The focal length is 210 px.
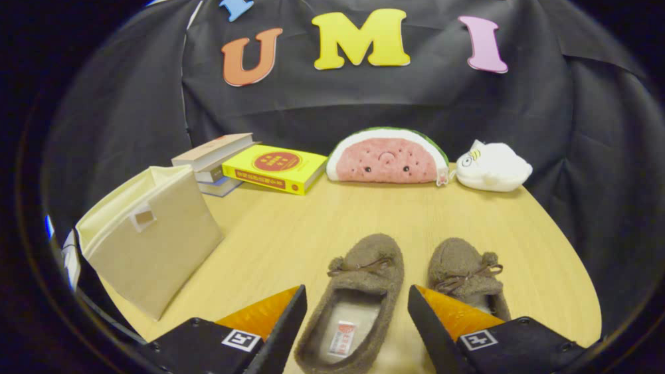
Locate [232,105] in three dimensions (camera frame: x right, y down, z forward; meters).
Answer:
(-0.494, -0.438, 0.871)

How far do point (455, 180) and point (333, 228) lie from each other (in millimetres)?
380

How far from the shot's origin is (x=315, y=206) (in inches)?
18.00

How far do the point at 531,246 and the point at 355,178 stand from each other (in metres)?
0.439

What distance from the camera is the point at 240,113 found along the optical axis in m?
0.879

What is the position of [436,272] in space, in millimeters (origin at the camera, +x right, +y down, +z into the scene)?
(114, 111, 201)

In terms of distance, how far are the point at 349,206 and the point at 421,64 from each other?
2.080 ft

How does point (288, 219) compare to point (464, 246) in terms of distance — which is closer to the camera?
point (464, 246)

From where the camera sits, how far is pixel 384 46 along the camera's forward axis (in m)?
0.596

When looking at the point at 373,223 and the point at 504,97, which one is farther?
the point at 504,97

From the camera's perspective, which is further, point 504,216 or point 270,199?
point 270,199

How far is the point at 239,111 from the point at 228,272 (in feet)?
2.800

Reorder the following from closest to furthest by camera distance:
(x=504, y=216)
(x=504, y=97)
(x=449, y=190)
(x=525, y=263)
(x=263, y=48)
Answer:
(x=525, y=263)
(x=504, y=216)
(x=449, y=190)
(x=504, y=97)
(x=263, y=48)

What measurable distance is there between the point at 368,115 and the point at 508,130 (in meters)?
0.561

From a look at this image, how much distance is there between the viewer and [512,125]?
0.568 meters

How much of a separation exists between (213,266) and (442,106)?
33.40 inches

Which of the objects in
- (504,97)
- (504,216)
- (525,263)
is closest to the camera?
(525,263)

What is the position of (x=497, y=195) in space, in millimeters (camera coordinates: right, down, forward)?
(409, 22, 417)

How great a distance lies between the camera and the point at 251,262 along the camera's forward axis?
0.308m

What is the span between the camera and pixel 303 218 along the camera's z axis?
41.7cm

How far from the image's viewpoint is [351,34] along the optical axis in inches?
23.69

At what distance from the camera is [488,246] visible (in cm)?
27.1

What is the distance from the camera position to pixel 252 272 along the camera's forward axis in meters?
0.286
